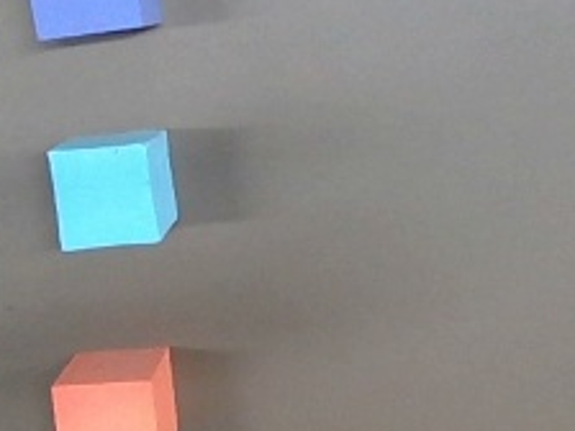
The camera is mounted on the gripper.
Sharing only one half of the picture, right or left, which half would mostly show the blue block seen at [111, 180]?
left
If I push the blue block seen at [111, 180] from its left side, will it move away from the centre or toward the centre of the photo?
toward the centre
